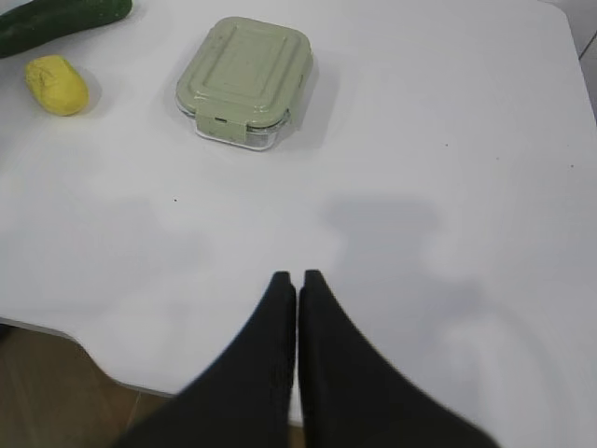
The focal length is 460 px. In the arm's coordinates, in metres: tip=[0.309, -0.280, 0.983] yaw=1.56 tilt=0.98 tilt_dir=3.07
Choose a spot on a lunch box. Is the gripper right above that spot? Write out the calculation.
Lunch box: at (243, 78)
Going straight down, the gripper lands at: (258, 419)
Gap right in the picture: about -0.025 m
Gap up in the picture: about 0.277 m
Picture right, in the arm's axes = (cos(yaw), sin(yaw)) = (cos(1.56), sin(1.56)) = (0.011, 1.000)
Picture up, in the arm's axes = (-sin(yaw), cos(yaw)) = (-1.000, 0.011)
Move = gap right * picture right + gap up * picture up = -0.025 * (0.011, 1.000) + 0.277 * (-1.000, 0.011) = (-0.277, -0.022) m
Target = tip + move = (0.309, -0.280) + (-0.277, -0.022) = (0.032, -0.302) m
Length of the move = sqrt((-0.277)^2 + (-0.022)^2) = 0.278 m
Lined up (within 0.02 m)? 0.278 >= 0.02, so no
